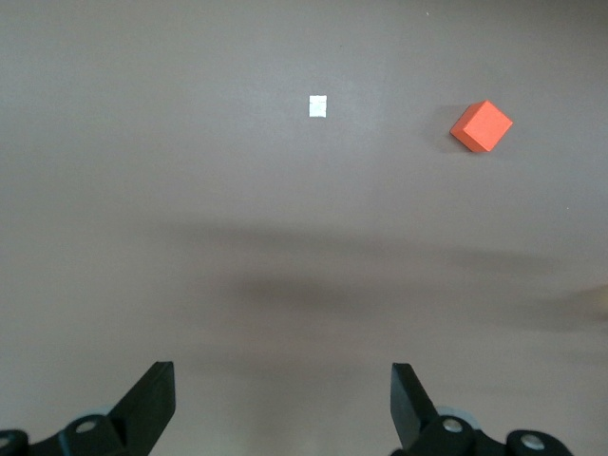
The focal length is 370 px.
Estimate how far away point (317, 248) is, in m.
0.568
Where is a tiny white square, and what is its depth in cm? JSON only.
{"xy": [317, 108], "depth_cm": 52.6}
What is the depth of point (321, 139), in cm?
53.5
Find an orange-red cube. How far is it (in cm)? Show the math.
Pixel: (482, 125)
Opposite edges: (464, 112), (498, 141)
Apparent size = √((498 - 464)² + (141 - 112)²) = 45 px
True size ≈ 6.1 cm
Distance from the camera = focal length × true size / apparent size = 370 × 6.1 / 45 = 50.2 cm
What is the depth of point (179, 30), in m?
0.502
